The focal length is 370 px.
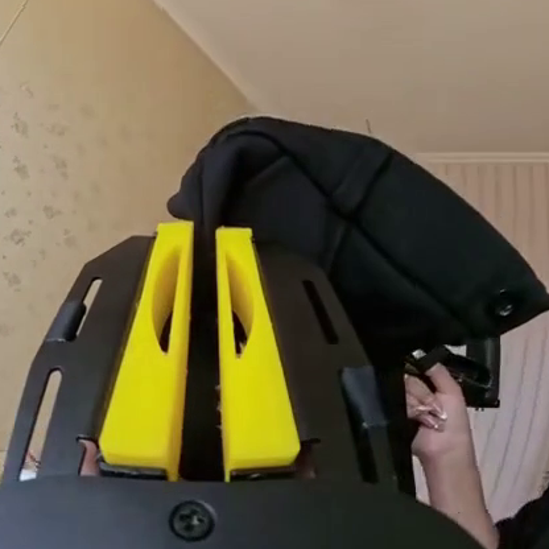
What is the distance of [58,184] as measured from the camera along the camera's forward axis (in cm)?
134.9

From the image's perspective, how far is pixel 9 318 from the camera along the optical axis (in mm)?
1240

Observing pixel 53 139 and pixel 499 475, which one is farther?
pixel 499 475

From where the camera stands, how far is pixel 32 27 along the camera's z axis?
1.090 m

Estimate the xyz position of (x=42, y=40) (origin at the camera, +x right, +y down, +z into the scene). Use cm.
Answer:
(-94.9, -97.8, 114.7)

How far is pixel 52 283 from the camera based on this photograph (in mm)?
1389

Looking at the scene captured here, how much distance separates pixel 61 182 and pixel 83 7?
2.798 ft

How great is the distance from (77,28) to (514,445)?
3.368 metres

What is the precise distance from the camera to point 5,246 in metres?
1.192

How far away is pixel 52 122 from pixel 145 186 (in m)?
0.577

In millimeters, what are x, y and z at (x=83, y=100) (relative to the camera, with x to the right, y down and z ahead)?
(-831, -764, 1374)

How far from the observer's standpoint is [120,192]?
1617 millimetres

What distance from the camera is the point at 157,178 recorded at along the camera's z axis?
1.790 meters

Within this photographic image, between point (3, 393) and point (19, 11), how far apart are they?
1.624m

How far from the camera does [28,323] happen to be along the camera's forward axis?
4.309 ft

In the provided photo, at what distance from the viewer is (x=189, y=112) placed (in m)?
1.903

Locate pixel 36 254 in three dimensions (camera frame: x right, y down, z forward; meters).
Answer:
(-0.966, -0.065, 1.308)

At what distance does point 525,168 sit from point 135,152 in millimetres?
2683

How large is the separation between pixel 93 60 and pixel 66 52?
14.0 cm
